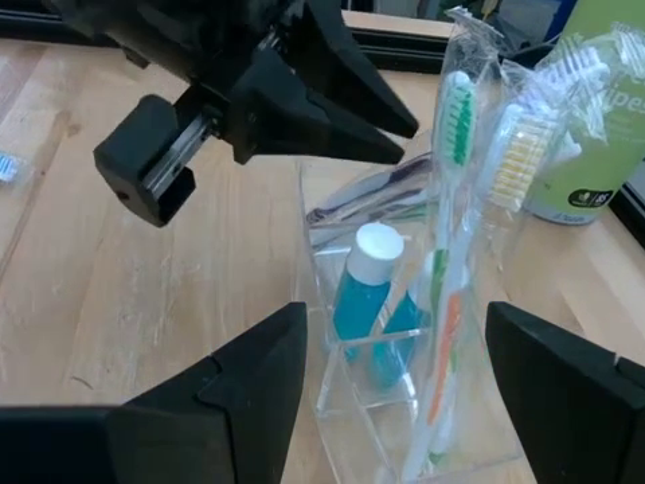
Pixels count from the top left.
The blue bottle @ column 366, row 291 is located 8 centimeters from the end effector's fingertips.
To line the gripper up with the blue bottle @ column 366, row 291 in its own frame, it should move 1 centimeter to the left and 3 centimeters down.
